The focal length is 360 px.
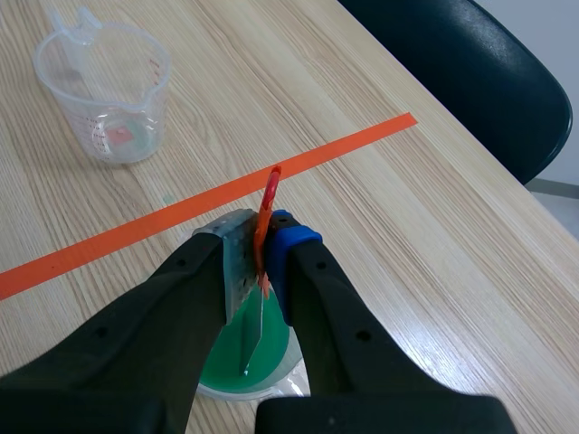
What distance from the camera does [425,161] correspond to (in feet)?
1.35

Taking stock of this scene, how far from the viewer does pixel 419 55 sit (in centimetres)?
51.0

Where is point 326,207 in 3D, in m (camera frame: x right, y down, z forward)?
(0.031, -0.007, 0.348)

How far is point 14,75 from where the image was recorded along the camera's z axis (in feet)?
1.12

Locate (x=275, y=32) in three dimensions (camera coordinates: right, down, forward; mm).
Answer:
(-26, -245, 470)

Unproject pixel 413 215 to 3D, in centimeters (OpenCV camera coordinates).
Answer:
(12.4, 0.1, 36.8)

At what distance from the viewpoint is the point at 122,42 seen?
29.0 cm

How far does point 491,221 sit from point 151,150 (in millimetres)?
363

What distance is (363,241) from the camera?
13.28 inches

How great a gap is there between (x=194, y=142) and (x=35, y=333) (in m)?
0.20

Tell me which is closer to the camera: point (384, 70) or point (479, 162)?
point (479, 162)

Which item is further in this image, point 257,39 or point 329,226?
point 257,39

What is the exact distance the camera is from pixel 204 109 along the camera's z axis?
0.37m

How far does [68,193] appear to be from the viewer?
0.29 m

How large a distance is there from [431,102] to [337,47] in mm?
149

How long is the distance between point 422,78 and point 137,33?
1.276 ft

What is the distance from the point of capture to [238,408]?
246 millimetres

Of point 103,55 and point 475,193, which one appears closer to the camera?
point 103,55

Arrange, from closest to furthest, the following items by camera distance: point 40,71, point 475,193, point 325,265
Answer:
point 325,265 < point 40,71 < point 475,193

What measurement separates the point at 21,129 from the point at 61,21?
0.16m

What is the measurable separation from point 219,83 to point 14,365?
0.32 metres

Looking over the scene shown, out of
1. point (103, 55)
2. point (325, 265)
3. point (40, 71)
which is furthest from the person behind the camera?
point (103, 55)

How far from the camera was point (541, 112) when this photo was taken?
17.03 inches
